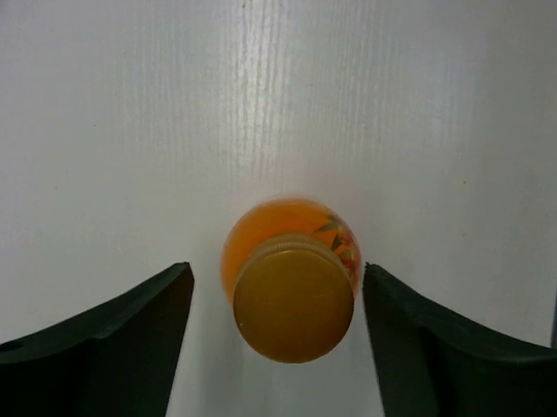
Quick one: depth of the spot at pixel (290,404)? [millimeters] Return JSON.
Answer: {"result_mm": 246}
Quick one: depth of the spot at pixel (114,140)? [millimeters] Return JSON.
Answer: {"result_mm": 238}
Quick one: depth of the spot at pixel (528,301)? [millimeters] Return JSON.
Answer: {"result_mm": 238}
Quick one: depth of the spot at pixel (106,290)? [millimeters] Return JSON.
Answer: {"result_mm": 244}
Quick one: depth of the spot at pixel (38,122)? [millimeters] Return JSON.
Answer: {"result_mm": 238}
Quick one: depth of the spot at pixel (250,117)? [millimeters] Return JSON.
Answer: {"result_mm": 235}
